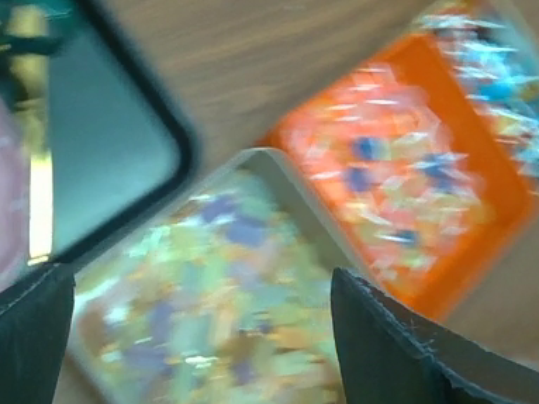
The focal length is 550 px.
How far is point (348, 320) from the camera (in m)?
0.13
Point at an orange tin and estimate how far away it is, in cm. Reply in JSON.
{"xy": [401, 161], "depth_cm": 48.3}
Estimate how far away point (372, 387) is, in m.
0.11
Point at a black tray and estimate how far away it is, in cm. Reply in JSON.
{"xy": [124, 141], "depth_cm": 40.1}
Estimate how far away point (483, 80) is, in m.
0.54
